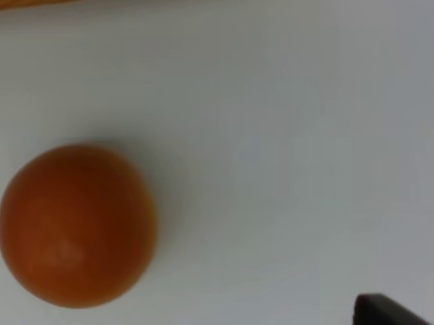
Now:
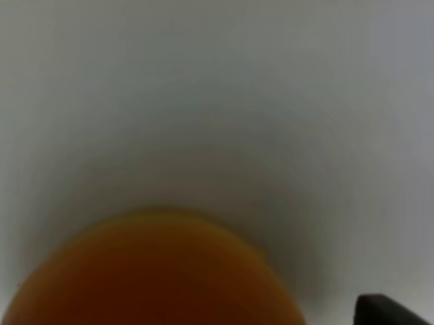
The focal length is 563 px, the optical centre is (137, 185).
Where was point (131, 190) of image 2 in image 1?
[84, 139]
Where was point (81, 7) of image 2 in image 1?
[68, 41]
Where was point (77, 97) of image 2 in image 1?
[61, 86]
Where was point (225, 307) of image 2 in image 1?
[112, 171]
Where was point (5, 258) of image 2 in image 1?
[10, 172]
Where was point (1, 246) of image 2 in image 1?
[9, 165]
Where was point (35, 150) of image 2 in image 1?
[35, 112]
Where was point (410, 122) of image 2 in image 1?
[233, 114]
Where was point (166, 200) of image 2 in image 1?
[102, 146]
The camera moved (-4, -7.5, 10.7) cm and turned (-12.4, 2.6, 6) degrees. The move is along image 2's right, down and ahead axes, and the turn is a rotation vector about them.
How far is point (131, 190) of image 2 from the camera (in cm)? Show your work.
Same point in image 1: (84, 139)
Lens distortion: small
Without the rotation = (84, 139) rotated by (12.4, -2.6, -6) degrees = (44, 19)
Disparity in y = 19 - 190 = -171 px
Pixels from centre = 19 - 185 = -166 px
Depth = (focal length × move down - pixels from centre × move ahead) / disparity = (563 × (-7.5) - (-166) × 10.7) / (-171) = (-4222.5 - (-1776.2)) / (-171) = -2446.3 / (-171) = 14.3 cm
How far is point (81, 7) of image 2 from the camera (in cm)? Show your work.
Same point in image 1: (68, 41)
Lens distortion: small
Without the rotation = (68, 41) rotated by (12.4, -2.6, -6) degrees = (12, -90)
Disparity in y = -90 - 7 = -97 px
Pixels from centre = -90 - 185 = -275 px
Depth = (focal length × move down - pixels from centre × move ahead) / disparity = (563 × (-7.5) - (-275) × 10.7) / (-97) = (-4222.5 - (-2942.5)) / (-97) = -1280 / (-97) = 13.2 cm
